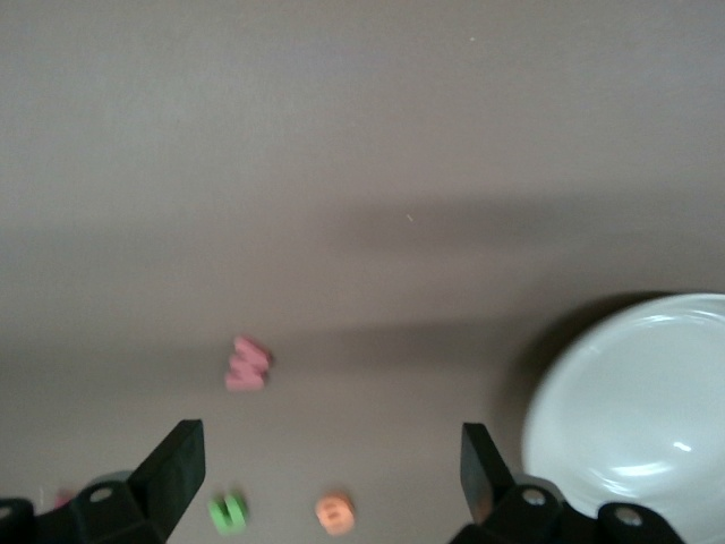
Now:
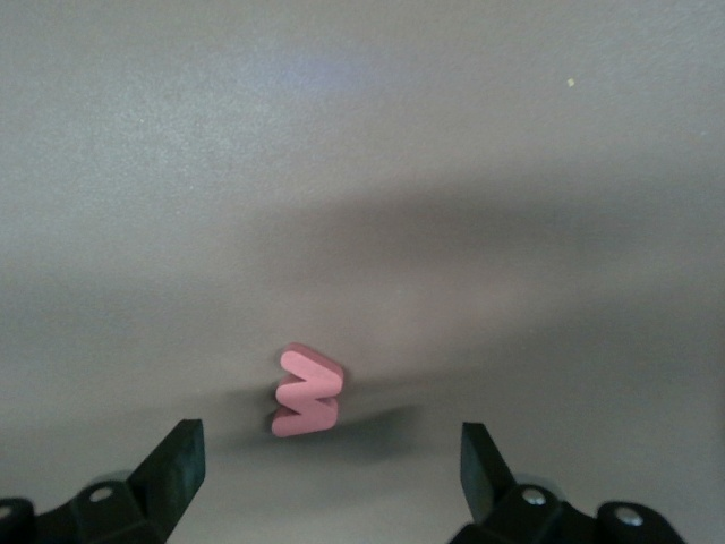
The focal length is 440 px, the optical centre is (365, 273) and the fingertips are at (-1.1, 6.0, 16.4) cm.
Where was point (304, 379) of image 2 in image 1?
[246, 358]
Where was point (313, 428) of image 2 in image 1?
[250, 389]
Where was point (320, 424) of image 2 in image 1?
[254, 387]
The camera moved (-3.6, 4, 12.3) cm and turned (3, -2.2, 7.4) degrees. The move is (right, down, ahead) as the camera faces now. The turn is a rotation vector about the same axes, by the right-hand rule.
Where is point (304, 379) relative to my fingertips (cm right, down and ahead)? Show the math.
Match in image 1: (246, 358)
Lens distortion: small
With the camera's turn undone = (246, 358) rotated by (-3, 2.2, -7.4) degrees = (276, 395)
Parallax in x = 276 - 304 = -28 px
Pixels from centre = 276 - 365 = -89 px
Depth = (focal length · move right - pixels from centre · move ahead) / parallax = (440 · (-3.6) - (-89) · 12.3) / (-28) = (-1584 - (-1094.7)) / (-28) = -489.3 / (-28) = 17.5 cm
Right of the camera = (x - centre x) · depth / focal length = (304 - 365) · 17.5 / 440 = -2.4 cm
Down from the camera = (y - centre y) · depth / focal length = (379 - 273) · 17.5 / 440 = 4.2 cm
Offset = (right, down, depth) - fingertips = (-2.4, 4.2, 17.5) - (-1.1, 6.0, 16.4) = (-1.3, -1.8, 1.1) cm
Between the fingers? maybe
